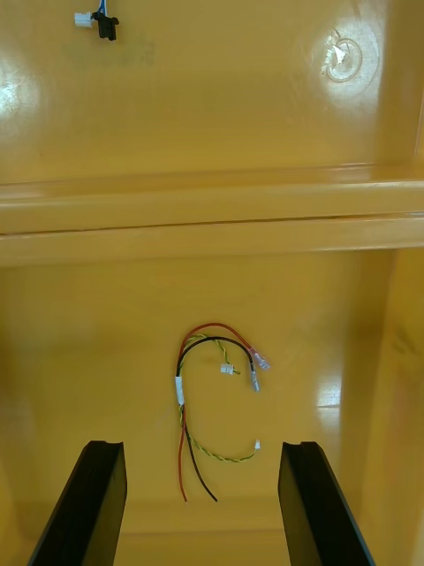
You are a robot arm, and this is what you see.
**Tell me the distance from the camera to point 313,432. (in inches) A rough figure will do. Write numbers in words.**
Eleven inches

**Tell me the distance from the camera to point 182,458. (in inches) A rough figure will do. Write numbers in words.**
Eleven inches

**Tell me the distance from the camera to point 278,85. (in inches) A rough figure will do. Write numbers in words.**
Eight inches

**Tell me the distance from the camera to point 40,482. (in inches) A rough figure will do. Write numbers in words.**
Twelve inches

**Tell me the distance from the camera to point 325,451. (in inches) A rough figure will do. Write numbers in words.**
Eleven inches

**Tell me the distance from the camera to point 19,499. (in inches) A rough figure will do. Write numbers in words.**
Twelve inches

**Between point 313,432 and point 81,51, how far is it, in inches? A rough figure will do. Write numbers in words.**
Twelve inches

**camera to point 81,51 distance pls
(in inches) A rough figure will do. Write numbers in words.**
Seven inches

